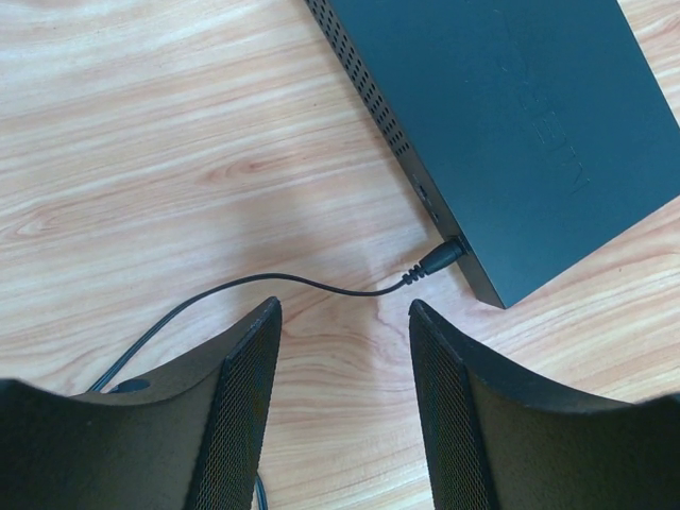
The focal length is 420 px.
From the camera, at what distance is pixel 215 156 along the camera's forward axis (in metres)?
0.17

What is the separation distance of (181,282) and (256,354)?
7.2 cm

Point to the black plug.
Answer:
(441, 256)

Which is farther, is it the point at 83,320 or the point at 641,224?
the point at 641,224

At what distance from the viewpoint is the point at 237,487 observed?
9.3cm

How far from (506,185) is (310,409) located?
0.12 m

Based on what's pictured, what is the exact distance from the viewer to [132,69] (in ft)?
0.53

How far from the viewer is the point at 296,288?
0.567ft

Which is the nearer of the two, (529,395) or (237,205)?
(529,395)

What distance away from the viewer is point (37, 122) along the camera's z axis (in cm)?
15.8

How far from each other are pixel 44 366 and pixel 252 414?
0.11 metres

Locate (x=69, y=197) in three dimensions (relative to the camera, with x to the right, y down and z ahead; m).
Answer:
(-0.108, -0.024, 0.160)

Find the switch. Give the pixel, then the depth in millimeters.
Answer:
(511, 118), 155 millimeters

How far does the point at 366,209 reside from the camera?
0.573 ft

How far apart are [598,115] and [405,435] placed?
15.3 cm

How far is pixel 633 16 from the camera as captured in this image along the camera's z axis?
0.19m

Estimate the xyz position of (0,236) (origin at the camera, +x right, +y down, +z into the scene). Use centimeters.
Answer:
(-13.4, -0.8, 15.8)

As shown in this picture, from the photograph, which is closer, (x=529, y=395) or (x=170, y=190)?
(x=529, y=395)

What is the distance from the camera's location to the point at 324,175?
17.2 cm
